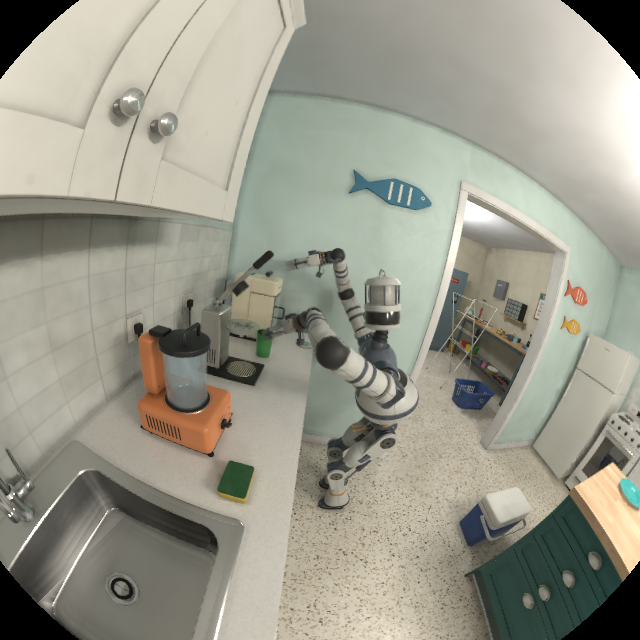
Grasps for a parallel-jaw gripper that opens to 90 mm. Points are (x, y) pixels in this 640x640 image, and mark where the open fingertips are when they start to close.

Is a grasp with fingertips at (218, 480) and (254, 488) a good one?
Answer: Yes

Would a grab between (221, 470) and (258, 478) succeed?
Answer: Yes

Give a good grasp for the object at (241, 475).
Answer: [[219, 478], [254, 488]]

